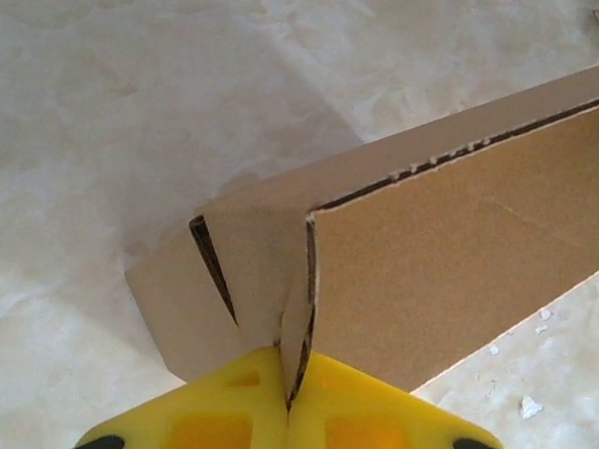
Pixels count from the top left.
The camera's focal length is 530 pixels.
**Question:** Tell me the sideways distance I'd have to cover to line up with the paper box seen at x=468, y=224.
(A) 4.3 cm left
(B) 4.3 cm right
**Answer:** B

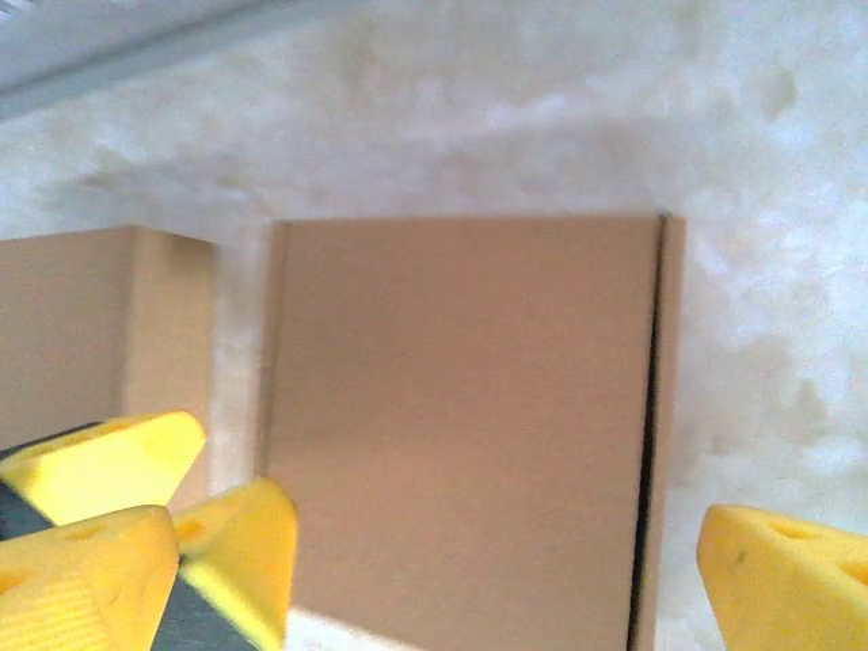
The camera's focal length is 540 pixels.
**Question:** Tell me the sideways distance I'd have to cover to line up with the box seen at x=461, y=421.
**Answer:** 0.9 cm right

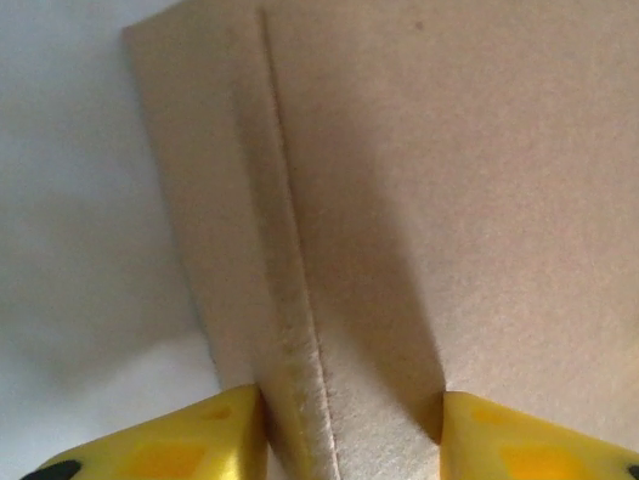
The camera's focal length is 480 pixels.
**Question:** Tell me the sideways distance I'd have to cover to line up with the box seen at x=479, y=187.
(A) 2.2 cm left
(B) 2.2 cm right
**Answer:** B

